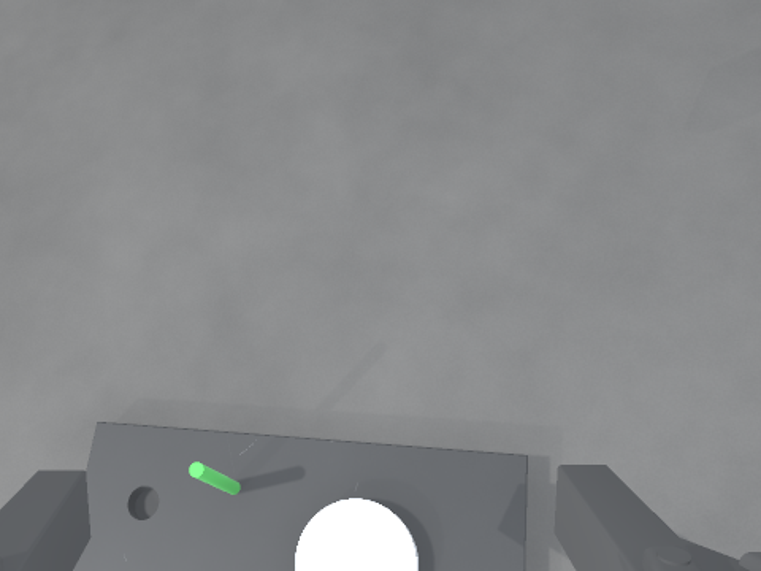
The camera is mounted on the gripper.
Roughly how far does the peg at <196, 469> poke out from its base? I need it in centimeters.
4 cm
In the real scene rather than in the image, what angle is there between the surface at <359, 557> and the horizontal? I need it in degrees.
0°
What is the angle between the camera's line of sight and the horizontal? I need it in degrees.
66°
